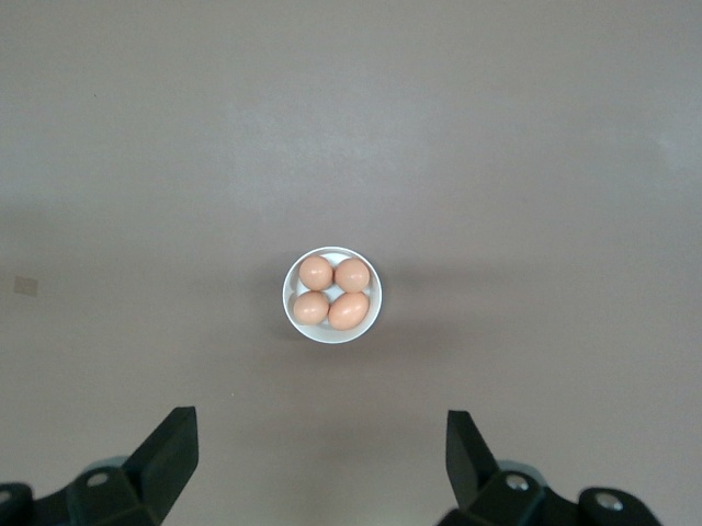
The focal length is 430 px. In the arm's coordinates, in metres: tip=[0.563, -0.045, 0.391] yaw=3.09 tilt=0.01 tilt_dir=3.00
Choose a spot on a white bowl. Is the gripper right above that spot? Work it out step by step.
White bowl: pixel (323, 333)
Going straight down, the gripper lands at: (338, 280)
Gap right in the picture: about -0.021 m
Gap up in the picture: about -0.067 m
Picture right, in the arm's axes = (cos(yaw), sin(yaw)) = (cos(3.09), sin(3.09)) = (-0.999, 0.052)
Picture up, in the arm's axes = (-sin(yaw), cos(yaw)) = (-0.052, -0.999)
Move = gap right * picture right + gap up * picture up = -0.021 * (-0.999, 0.052) + (-0.067) * (-0.052, -0.999) = (0.024, 0.066) m
Target = tip + move = (0.563, -0.045) + (0.024, 0.066) = (0.587, 0.021) m
Distance to move = sqrt(0.024^2 + 0.066^2) = 0.070 m
Lined up (within 0.02 m)? 0.070 >= 0.02, so no
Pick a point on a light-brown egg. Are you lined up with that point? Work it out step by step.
Light-brown egg: pixel (352, 276)
Going straight down, the gripper lands at: (338, 280)
Gap right in the picture: about 0.016 m
Gap up in the picture: about 0.006 m
Picture right, in the arm's axes = (cos(yaw), sin(yaw)) = (cos(3.09), sin(3.09)) = (-0.999, 0.052)
Picture up, in the arm's axes = (-sin(yaw), cos(yaw)) = (-0.052, -0.999)
Move = gap right * picture right + gap up * picture up = 0.016 * (-0.999, 0.052) + 0.006 * (-0.052, -0.999) = (-0.016, -0.005) m
Target = tip + move = (0.563, -0.045) + (-0.016, -0.005) = (0.547, -0.050) m
Distance to move = sqrt((-0.016)^2 + (-0.005)^2) = 0.017 m
Lined up (within 0.02 m)? 0.017 < 0.02, so yes
